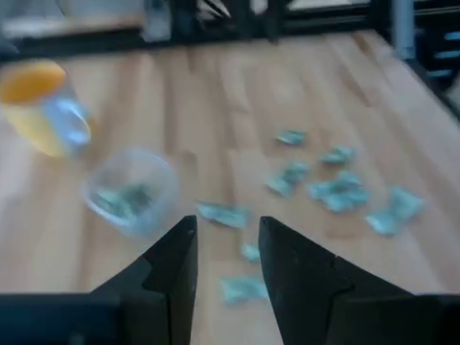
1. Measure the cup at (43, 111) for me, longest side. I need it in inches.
4.8 in
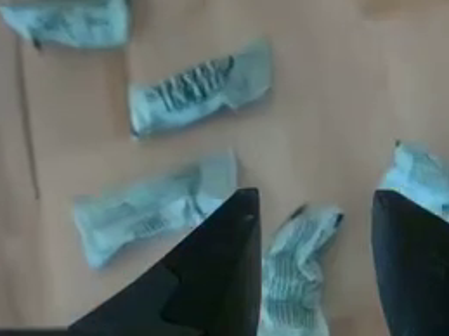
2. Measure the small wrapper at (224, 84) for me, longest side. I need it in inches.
2.0 in
